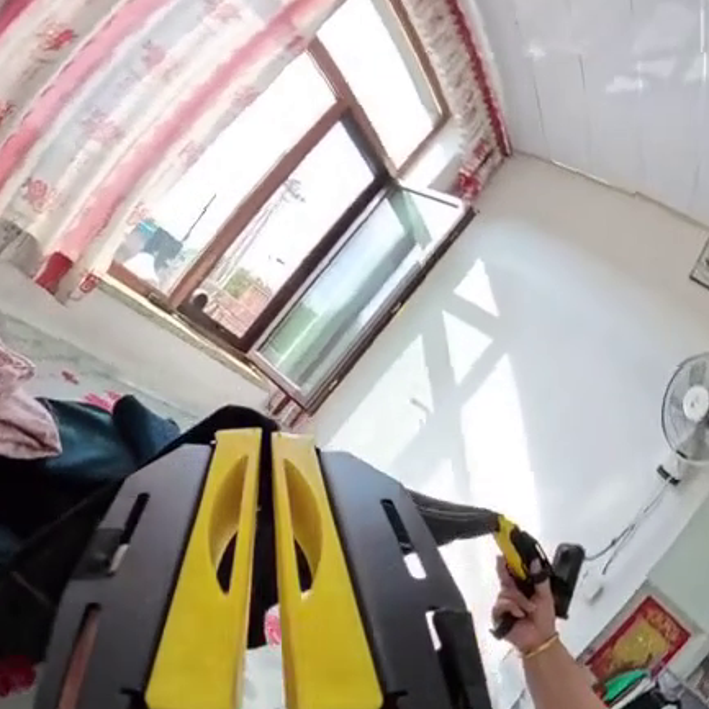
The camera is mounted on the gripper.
<question>What is the distance between the camera and the point at 655,451?
A. 1.1 m
B. 0.6 m
C. 1.9 m</question>
<answer>C.</answer>
<question>I want to know how far the point at 126,231 is from the camera.
A. 2.5 m
B. 1.6 m</question>
<answer>B.</answer>
<question>Can you tell how far the point at 518,454 is from the camera?
A. 4.6 m
B. 2.2 m</question>
<answer>B.</answer>
<question>which one closer to camera, the point at 120,92 or the point at 487,231?
A. the point at 120,92
B. the point at 487,231</question>
<answer>A.</answer>
